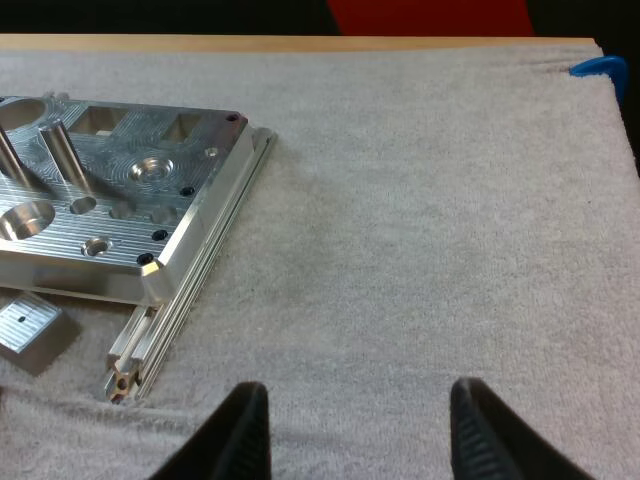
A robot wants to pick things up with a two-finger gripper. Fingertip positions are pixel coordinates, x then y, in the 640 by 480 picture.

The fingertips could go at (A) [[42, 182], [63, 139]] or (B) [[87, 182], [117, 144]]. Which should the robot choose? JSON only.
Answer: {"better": "A", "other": "misses"}

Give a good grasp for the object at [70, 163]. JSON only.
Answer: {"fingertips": [[42, 158], [85, 159]]}

